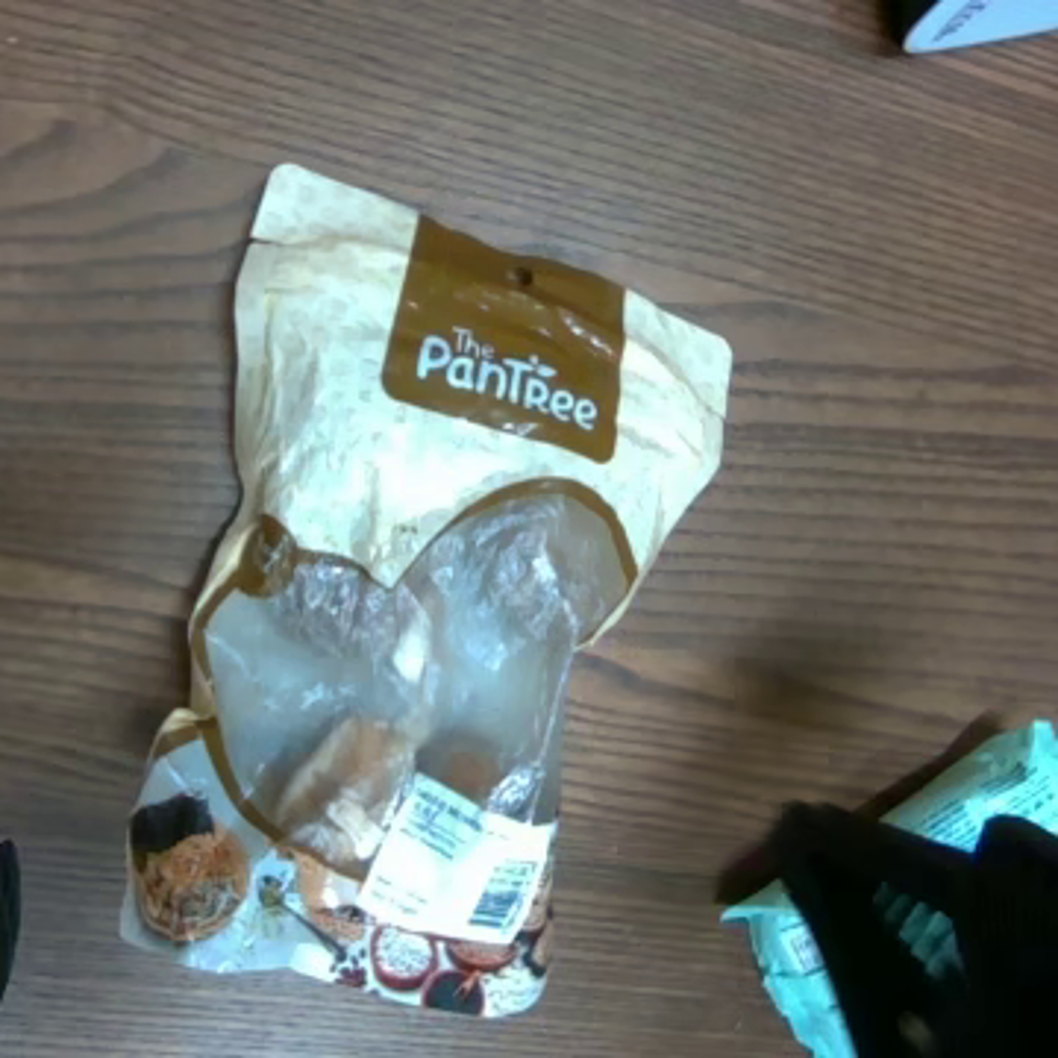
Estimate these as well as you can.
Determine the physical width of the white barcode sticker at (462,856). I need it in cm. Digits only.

4.4

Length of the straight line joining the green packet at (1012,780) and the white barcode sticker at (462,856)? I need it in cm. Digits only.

19.0

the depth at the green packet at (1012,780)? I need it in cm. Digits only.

31.5

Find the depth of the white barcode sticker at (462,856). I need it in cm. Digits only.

26.5

